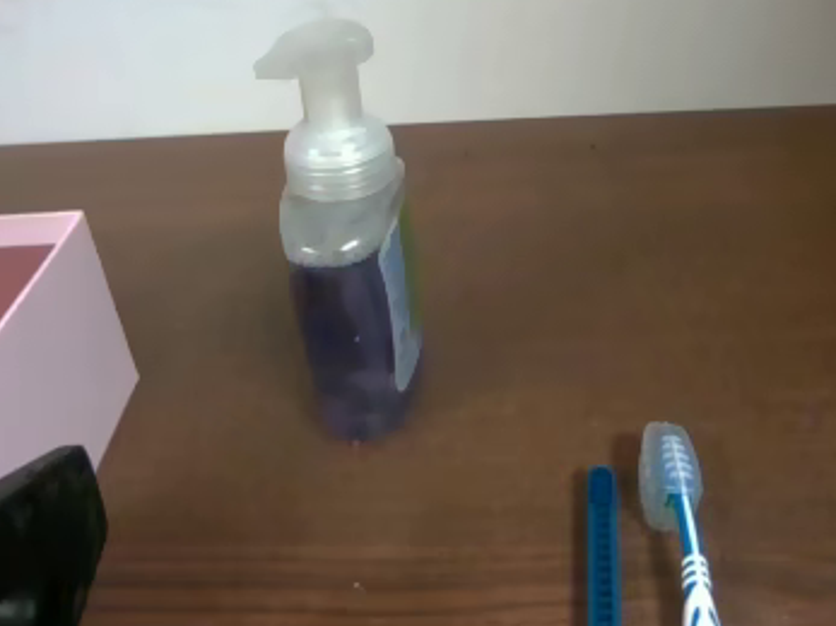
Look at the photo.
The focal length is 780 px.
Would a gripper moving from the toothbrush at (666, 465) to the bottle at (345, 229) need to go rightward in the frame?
no
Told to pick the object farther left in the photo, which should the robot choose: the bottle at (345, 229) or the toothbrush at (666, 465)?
the bottle
